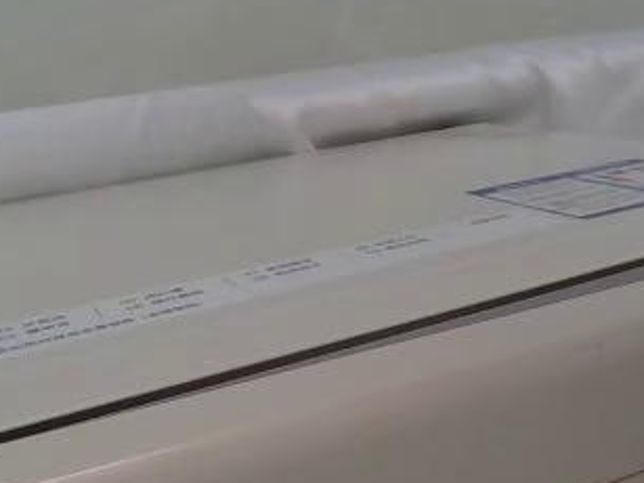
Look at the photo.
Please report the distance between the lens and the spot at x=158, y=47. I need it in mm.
Approximately 543 millimetres
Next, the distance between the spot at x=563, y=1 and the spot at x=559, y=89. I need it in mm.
Approximately 187 millimetres
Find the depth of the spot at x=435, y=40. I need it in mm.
Approximately 649 millimetres
